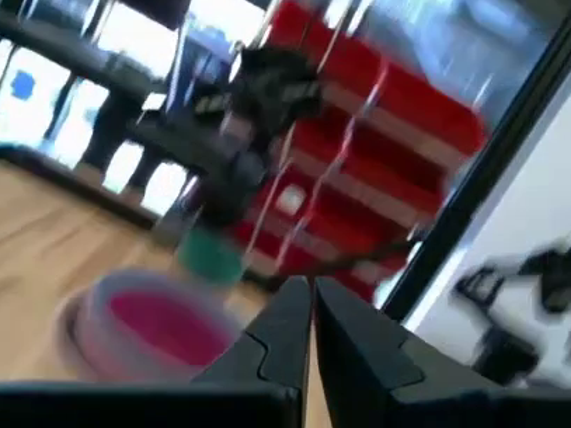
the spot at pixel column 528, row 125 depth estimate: 79.8 cm
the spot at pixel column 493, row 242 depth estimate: 269.3 cm
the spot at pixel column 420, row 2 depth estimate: 289.7 cm
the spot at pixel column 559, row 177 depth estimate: 264.1 cm
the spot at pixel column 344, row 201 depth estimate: 239.8 cm
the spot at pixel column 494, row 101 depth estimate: 296.6 cm
